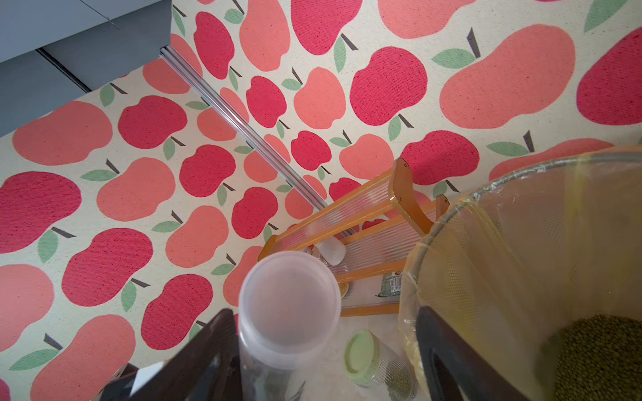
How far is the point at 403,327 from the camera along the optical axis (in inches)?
8.64

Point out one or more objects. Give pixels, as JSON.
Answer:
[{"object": "green-lidded glass jar", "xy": [364, 358]}]

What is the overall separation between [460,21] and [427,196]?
0.39m

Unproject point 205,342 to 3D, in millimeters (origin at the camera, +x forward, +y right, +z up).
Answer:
(77, -40, -48)

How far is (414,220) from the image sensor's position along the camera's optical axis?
34.8 centimetres

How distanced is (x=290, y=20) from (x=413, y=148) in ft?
1.33

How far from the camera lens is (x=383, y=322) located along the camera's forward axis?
0.58 m

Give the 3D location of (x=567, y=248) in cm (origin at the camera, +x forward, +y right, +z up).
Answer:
(25.6, 28.0, -5.9)

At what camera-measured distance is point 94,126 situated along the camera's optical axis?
0.63 m

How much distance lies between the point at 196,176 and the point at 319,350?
30.67 inches

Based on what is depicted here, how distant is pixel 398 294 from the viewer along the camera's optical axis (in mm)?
569

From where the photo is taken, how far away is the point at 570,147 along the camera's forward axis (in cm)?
39.9

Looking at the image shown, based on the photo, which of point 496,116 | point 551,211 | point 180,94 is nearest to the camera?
point 551,211

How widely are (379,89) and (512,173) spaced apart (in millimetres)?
339

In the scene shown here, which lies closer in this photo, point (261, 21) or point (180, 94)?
point (261, 21)

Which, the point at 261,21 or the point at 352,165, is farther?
the point at 352,165

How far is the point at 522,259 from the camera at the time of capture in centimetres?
27.7

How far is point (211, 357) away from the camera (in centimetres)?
8.0
